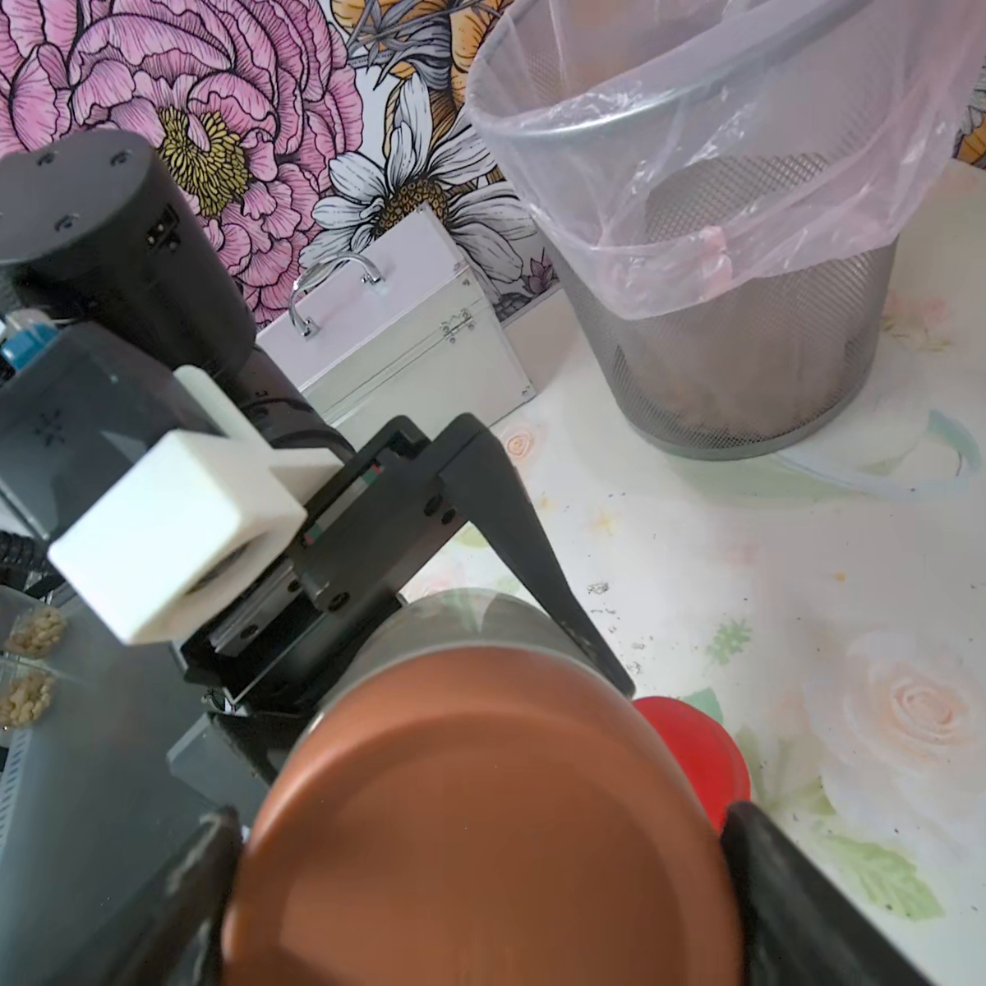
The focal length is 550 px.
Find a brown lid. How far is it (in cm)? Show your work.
Position in the image: (481, 836)
Opposite edges: (259, 817), (704, 817)
Span in the image = 704 - 259 = 445 px
Real span ~ 6.6 cm
Distance = focal length * real span / span in the image = 550 * 6.6 / 445 = 8.2 cm
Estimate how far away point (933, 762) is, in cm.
31.4
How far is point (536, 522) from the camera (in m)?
0.158
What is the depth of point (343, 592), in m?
0.167
